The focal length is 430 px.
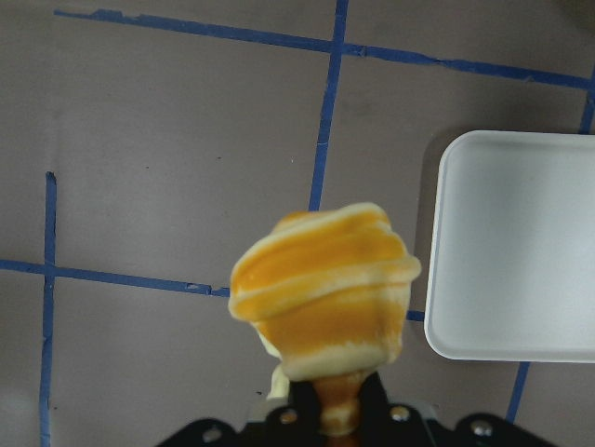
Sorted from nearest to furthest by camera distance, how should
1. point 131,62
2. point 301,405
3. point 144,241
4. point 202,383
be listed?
point 301,405 < point 131,62 < point 144,241 < point 202,383

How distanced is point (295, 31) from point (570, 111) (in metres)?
0.26

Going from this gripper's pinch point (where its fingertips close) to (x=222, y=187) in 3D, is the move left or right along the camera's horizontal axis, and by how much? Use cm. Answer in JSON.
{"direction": "left", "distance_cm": 8.3}

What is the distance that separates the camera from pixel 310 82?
1.270ft

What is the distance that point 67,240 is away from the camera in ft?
1.35

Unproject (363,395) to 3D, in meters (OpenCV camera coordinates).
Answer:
(0.018, 0.049, 0.123)

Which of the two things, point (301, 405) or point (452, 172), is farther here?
point (452, 172)

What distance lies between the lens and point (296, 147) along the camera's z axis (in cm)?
39.8

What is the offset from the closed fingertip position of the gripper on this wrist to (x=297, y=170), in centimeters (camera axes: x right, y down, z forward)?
(-1.4, -10.6, 24.1)

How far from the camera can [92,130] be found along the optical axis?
394 millimetres

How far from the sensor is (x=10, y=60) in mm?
382

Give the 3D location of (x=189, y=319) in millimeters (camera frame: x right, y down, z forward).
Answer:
(-109, 95, 428)

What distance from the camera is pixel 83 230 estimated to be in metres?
0.41

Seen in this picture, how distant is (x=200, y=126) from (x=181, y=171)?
0.04m

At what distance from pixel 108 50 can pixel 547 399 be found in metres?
0.55

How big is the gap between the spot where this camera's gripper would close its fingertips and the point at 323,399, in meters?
0.04

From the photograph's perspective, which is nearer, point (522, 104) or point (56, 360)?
point (522, 104)

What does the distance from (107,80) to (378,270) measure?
1.155ft

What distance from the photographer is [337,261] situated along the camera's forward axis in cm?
12.8

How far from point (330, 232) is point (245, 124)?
28.3cm

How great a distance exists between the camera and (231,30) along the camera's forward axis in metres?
0.38

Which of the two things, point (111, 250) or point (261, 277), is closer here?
point (261, 277)

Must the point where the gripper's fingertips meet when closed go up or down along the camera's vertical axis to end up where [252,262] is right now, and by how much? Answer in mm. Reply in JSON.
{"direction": "up", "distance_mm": 46}

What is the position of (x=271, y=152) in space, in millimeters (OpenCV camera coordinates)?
(-25, -66, 398)

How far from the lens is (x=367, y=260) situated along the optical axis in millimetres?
128

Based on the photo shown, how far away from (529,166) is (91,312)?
44.1 cm

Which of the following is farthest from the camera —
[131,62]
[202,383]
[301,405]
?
[202,383]
